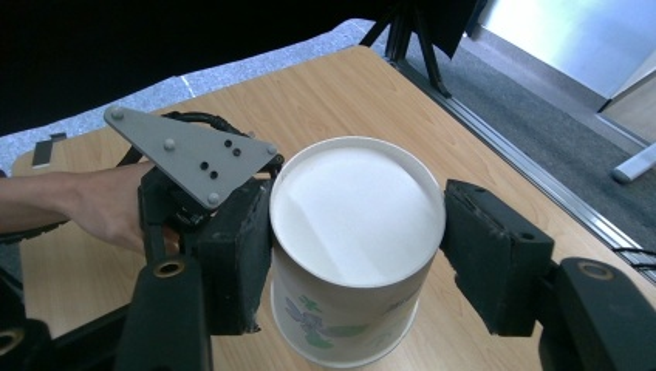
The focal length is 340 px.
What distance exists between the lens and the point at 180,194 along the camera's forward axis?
0.683 ft

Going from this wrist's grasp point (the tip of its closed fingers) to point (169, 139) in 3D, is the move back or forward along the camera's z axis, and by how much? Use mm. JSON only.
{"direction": "forward", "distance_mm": 60}

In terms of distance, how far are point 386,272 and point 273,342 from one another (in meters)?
0.294

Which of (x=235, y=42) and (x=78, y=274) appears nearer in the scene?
(x=78, y=274)

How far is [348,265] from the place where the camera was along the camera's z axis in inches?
3.26

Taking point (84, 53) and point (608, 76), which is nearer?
point (84, 53)

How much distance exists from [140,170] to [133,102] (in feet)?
4.475

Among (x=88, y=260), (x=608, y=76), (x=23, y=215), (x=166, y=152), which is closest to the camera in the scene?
(x=166, y=152)

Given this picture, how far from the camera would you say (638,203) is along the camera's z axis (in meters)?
1.232

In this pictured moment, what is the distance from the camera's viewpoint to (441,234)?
0.089m

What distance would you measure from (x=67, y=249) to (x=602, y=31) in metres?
1.910

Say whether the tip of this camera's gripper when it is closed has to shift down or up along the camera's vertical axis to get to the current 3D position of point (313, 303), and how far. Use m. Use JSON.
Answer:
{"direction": "down", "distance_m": 0.025}

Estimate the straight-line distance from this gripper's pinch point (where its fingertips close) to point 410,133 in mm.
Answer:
431

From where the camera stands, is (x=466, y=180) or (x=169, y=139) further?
(x=466, y=180)

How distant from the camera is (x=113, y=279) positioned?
1.200ft

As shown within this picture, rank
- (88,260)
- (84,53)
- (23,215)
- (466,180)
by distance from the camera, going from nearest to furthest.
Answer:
(23,215) → (88,260) → (466,180) → (84,53)

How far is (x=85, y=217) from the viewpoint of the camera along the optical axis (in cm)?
24.9

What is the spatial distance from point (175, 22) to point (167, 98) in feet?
1.249

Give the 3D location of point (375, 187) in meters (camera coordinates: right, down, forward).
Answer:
(0.014, 0.001, 0.097)

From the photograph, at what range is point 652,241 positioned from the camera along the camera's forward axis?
1139mm

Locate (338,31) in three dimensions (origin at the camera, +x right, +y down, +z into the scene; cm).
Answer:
(5.7, -81.8, 178.7)

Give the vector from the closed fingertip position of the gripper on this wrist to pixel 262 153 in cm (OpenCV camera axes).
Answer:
(-4.9, -2.6, 9.6)

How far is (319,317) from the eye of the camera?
3.69 inches

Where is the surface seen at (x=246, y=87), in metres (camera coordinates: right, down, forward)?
(-0.137, -0.166, 0.570)

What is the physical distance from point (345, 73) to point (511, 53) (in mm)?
1503

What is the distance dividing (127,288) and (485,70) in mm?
1806

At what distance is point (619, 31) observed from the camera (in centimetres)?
135.6
